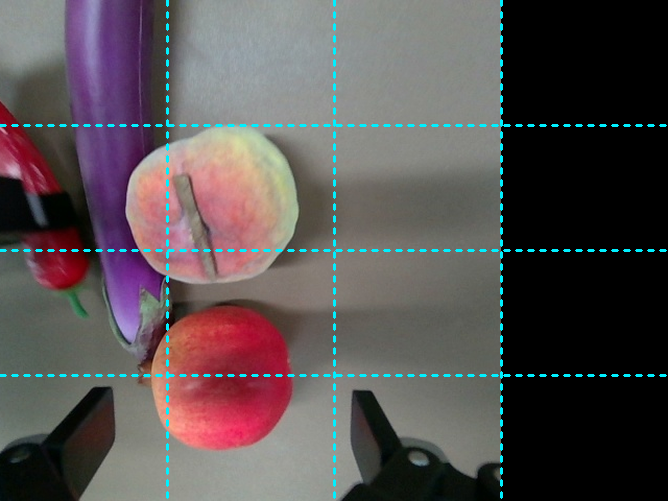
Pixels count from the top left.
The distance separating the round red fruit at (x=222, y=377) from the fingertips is 3 centimetres.
